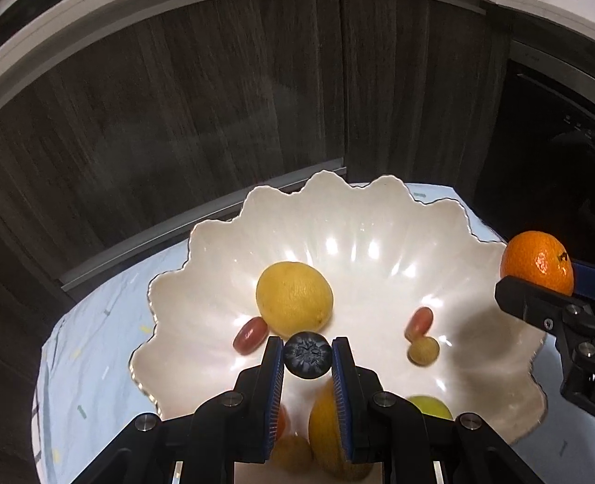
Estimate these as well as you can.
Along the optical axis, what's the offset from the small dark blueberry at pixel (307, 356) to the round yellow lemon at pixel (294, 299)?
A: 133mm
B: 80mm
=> B
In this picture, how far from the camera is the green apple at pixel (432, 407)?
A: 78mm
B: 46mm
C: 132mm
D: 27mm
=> C
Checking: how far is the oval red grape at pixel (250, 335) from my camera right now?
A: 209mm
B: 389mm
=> A
